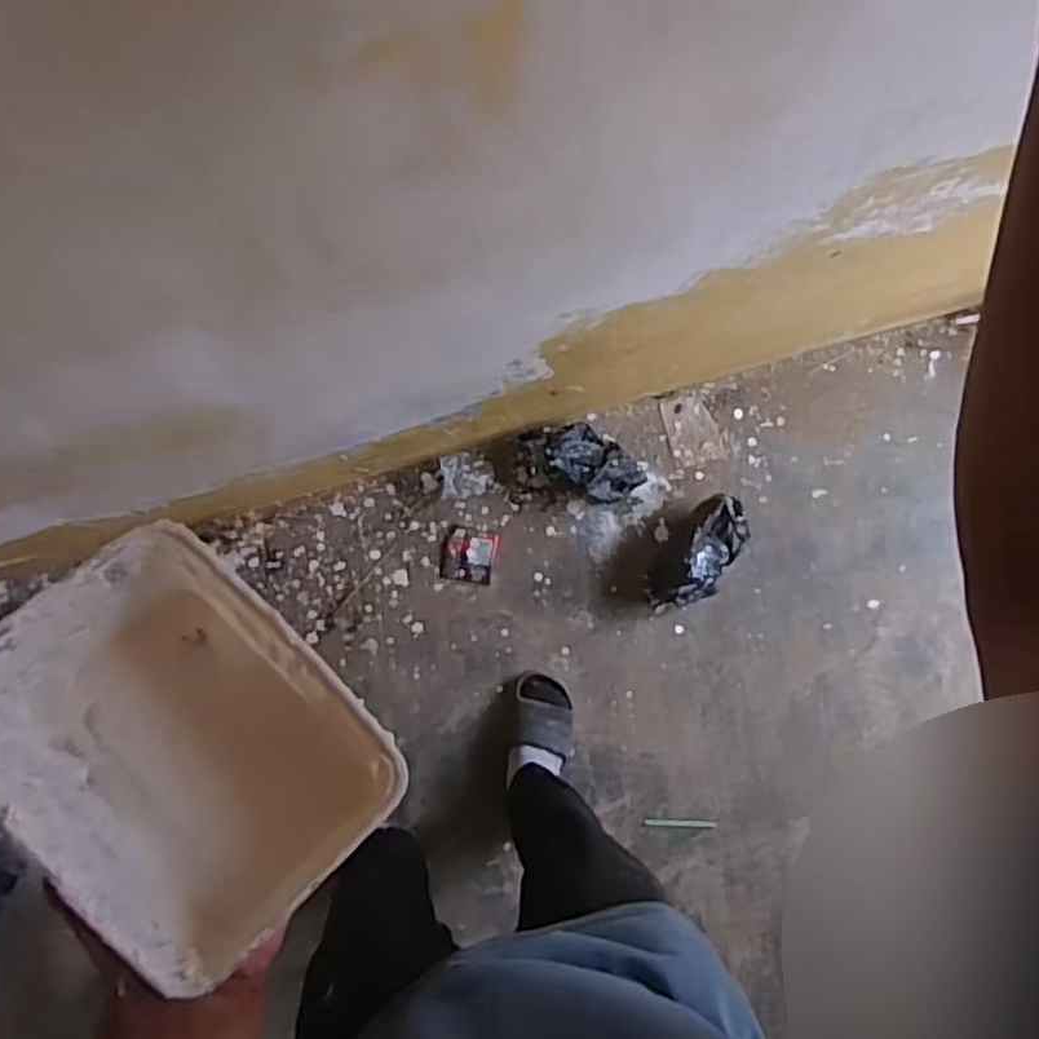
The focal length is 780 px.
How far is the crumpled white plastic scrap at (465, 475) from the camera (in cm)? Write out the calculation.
Edges: (437, 474), (494, 474)
Physical size ≈ 9.8 cm
Size in pixels = 494 − 437 = 57 px
Distance = focal length × physical size ÷ size in pixels = 780 × 9.8 ÷ 57 = 134.1 cm
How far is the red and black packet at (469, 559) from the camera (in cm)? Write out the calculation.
Edges: (474, 528), (463, 582)
Physical size ≈ 9.6 cm
Size in pixels = √((474 − 463)² + (582 − 528)²) = 55 px
Distance = focal length × physical size ÷ size in pixels = 780 × 9.6 ÷ 55 = 136.1 cm
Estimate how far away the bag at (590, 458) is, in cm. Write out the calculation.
Edges: (516, 441), (648, 477)
Physical size ≈ 23.7 cm
Size in pixels = √((648 − 516)² + (477 − 441)²) = 137 px
Distance = focal length × physical size ÷ size in pixels = 780 × 23.7 ÷ 137 = 134.9 cm
